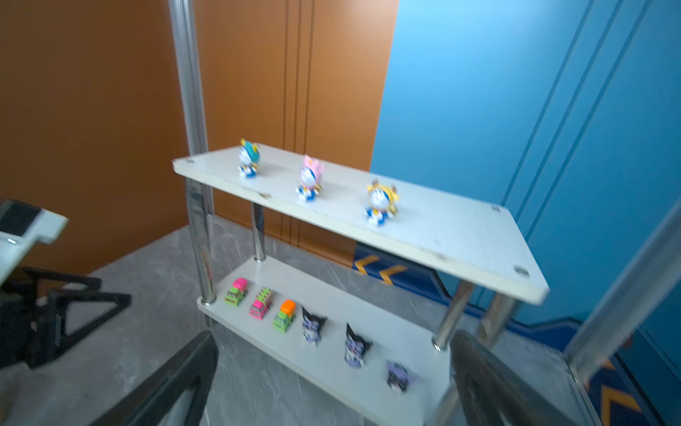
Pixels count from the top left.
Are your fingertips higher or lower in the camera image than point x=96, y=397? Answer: Higher.
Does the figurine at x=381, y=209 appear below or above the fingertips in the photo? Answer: Above.
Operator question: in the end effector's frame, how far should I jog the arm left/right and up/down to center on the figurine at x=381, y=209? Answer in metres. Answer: 0.052 m right, then 0.032 m down.
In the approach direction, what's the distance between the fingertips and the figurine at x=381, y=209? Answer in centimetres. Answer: About 17.6 cm.
